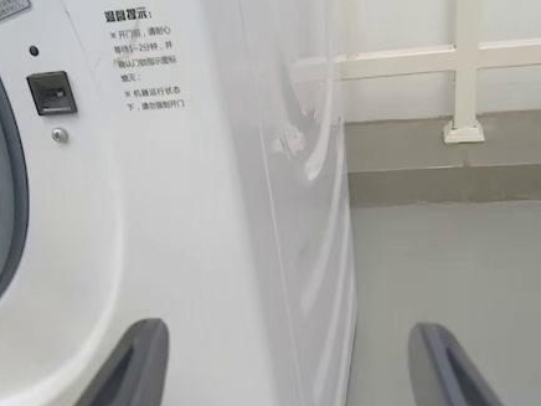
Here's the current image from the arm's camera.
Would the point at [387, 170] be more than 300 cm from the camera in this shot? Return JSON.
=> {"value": false}
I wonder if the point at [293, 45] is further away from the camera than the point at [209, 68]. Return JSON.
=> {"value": true}
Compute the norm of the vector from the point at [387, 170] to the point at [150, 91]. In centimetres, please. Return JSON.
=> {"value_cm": 79.8}
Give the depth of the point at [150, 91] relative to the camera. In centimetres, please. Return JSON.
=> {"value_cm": 28.2}
